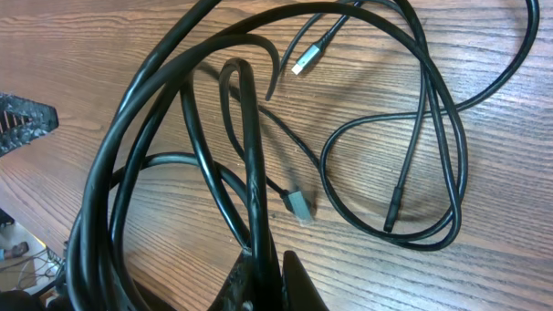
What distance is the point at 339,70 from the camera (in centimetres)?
24.6

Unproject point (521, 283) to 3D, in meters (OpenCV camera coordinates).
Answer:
(0.159, 0.083, 0.189)

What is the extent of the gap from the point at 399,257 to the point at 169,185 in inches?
10.69

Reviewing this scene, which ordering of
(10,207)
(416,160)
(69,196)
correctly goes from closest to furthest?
1. (416,160)
2. (69,196)
3. (10,207)

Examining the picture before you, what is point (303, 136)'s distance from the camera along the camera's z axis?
0.266m

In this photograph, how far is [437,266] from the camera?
21.4 centimetres

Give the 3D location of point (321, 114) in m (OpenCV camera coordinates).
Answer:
(0.039, -0.035, 0.256)

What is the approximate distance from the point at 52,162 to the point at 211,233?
402 millimetres

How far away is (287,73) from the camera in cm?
27.2

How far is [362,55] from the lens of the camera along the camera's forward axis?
23.5 cm

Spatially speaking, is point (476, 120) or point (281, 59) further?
point (281, 59)

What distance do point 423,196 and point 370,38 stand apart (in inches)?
5.02

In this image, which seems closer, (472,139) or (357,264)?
(472,139)

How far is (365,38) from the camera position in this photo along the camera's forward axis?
0.764 feet

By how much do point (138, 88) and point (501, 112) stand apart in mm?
213

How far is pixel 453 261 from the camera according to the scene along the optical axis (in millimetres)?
208

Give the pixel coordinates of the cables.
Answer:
(252, 167)

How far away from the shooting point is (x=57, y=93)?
1.689 ft
